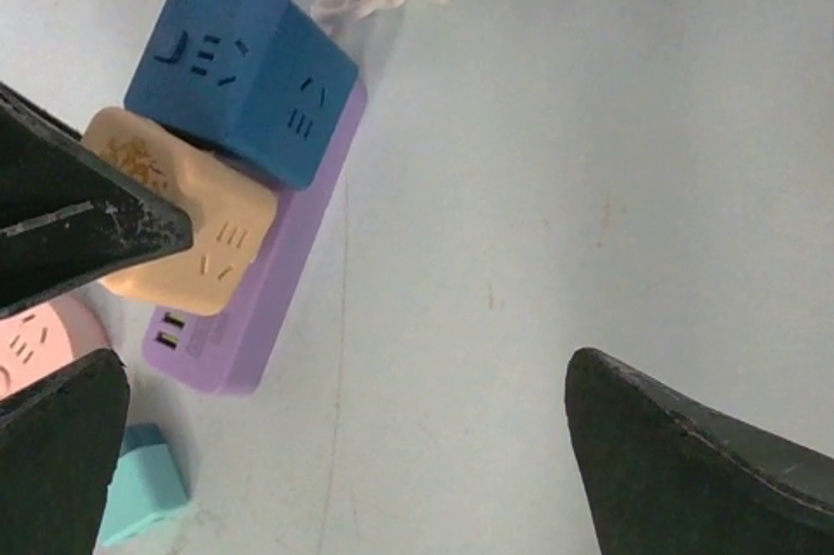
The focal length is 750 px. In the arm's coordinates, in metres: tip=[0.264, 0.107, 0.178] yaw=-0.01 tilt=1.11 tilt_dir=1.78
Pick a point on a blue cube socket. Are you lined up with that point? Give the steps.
Blue cube socket: pixel (245, 73)
Where the gripper would land, going straight down: (521, 389)
Offset right in the image ~ -0.073 m
Offset up in the image ~ 0.112 m
Image right, in the arm's axes = (cos(yaw), sin(yaw)) = (cos(-0.01), sin(-0.01)) = (1.000, -0.010)
Image up, in the arm's axes = (-sin(yaw), cos(yaw)) = (0.010, 1.000)
Move = offset right * image right + offset up * image up = -0.073 * (1.000, -0.010) + 0.112 * (0.010, 1.000) = (-0.072, 0.113) m
Target = tip + move = (0.264, 0.107) + (-0.072, 0.113) = (0.192, 0.220) m
Distance to move = sqrt((-0.072)**2 + 0.113**2) = 0.134 m
Lined up (within 0.02 m)? 0.134 >= 0.02, so no
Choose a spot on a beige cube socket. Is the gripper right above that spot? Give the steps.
Beige cube socket: pixel (184, 281)
Where the gripper would land, going straight down: (521, 389)
Offset right in the image ~ -0.096 m
Offset up in the image ~ 0.038 m
Image right, in the arm's axes = (cos(yaw), sin(yaw)) = (cos(-0.01), sin(-0.01)) = (1.000, -0.010)
Image up, in the arm's axes = (-sin(yaw), cos(yaw)) = (0.010, 1.000)
Move = offset right * image right + offset up * image up = -0.096 * (1.000, -0.010) + 0.038 * (0.010, 1.000) = (-0.096, 0.039) m
Target = tip + move = (0.264, 0.107) + (-0.096, 0.039) = (0.168, 0.146) m
Distance to move = sqrt((-0.096)**2 + 0.039**2) = 0.104 m
Lined up (within 0.02 m)? 0.104 >= 0.02, so no
